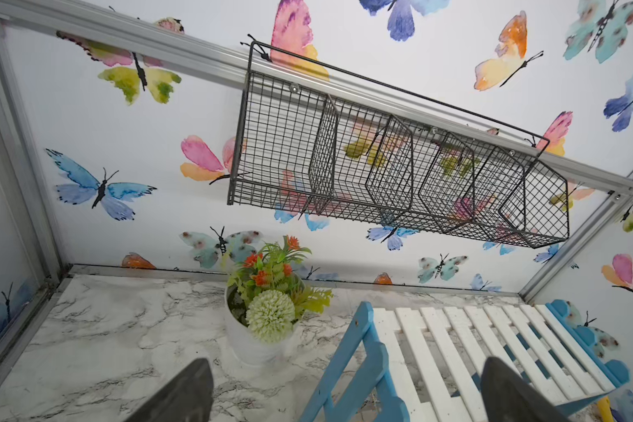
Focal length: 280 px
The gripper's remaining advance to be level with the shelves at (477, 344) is 13 centimeters.
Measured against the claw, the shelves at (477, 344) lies right.
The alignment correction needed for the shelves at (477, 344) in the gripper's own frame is 14 centimeters right and 15 centimeters down.
